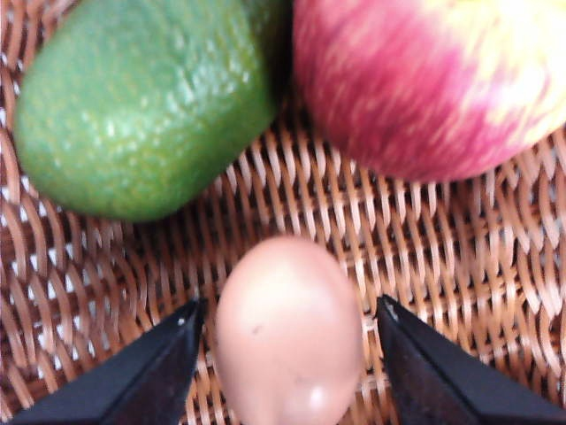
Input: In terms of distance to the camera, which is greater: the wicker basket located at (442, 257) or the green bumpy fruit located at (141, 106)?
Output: The wicker basket.
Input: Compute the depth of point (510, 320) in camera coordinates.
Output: 14.0 cm.
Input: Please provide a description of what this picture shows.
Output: The picture shows a green fruit, a red and yellow apple and a pale brown egg on a woven wicker surface, with the egg between two dark gripper fingers.
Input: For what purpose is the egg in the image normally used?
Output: It is normally used as food.
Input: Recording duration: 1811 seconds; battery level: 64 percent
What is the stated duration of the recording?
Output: The stated duration of the recording is 1811 seconds.
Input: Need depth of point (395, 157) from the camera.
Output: 8.9 cm.
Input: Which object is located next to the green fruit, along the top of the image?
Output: A red and yellow apple
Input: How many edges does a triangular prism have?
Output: Nine edges
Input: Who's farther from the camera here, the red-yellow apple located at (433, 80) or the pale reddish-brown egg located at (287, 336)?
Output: The pale reddish-brown egg.
